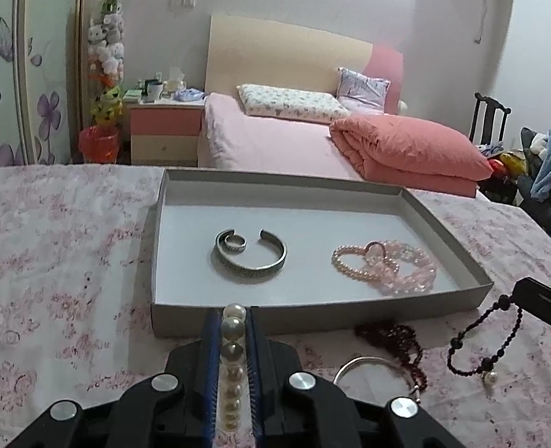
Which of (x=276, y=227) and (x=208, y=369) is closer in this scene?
(x=208, y=369)

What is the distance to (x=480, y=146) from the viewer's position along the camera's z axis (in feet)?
7.368

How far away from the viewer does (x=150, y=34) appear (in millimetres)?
1811

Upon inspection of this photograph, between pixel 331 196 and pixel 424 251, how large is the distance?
139 mm

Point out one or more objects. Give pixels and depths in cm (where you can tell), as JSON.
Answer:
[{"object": "white pearl bracelet", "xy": [232, 368]}, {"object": "dark bead bracelet", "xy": [480, 343]}, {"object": "grey tray", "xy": [286, 315], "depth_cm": 22.3}, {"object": "silver cuff", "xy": [252, 256], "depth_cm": 31.0}, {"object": "silver bangle", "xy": [373, 368]}, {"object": "dark red bead strand", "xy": [393, 343]}]

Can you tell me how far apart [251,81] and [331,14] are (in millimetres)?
799

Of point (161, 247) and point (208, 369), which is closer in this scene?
point (208, 369)

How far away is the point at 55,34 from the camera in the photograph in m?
1.307

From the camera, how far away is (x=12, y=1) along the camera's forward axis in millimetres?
799

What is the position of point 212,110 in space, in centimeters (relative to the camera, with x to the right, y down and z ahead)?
(-35.1, -66.0, 180.3)

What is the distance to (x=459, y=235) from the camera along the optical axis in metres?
0.442

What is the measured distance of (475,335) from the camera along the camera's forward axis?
0.272 meters

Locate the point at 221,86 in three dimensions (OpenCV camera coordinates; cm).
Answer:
(-34.3, -93.3, 207.0)

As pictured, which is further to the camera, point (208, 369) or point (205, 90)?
point (205, 90)

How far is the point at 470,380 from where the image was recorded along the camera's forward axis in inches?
8.84

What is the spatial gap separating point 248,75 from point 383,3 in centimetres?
124.3

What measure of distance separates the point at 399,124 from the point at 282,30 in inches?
45.20

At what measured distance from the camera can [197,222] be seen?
0.339 metres
